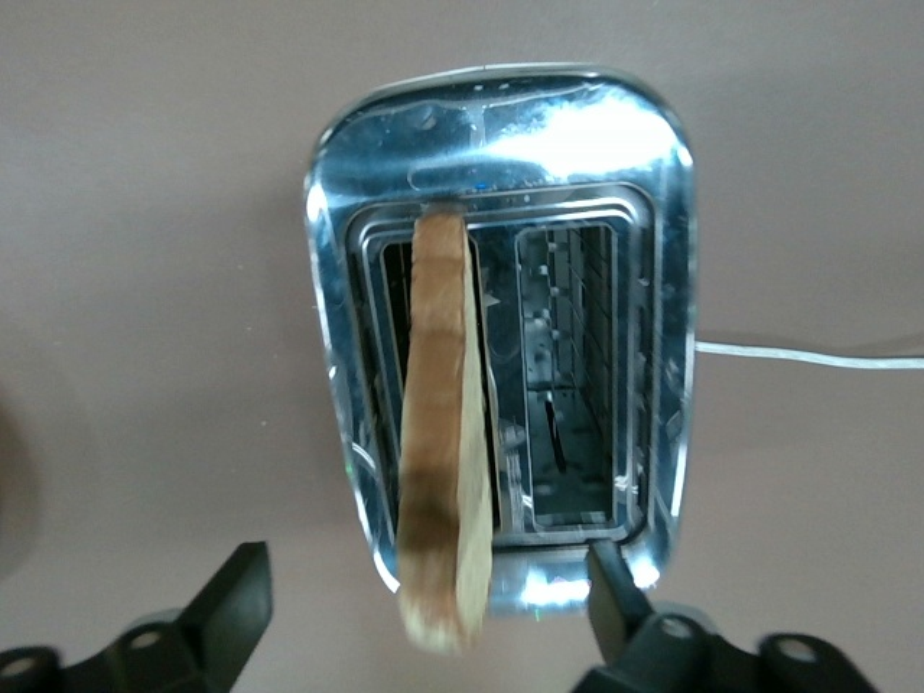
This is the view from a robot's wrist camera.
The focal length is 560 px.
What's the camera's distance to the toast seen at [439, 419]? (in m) Close to 0.178 m.
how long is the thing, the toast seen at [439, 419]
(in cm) About 14.7 cm.
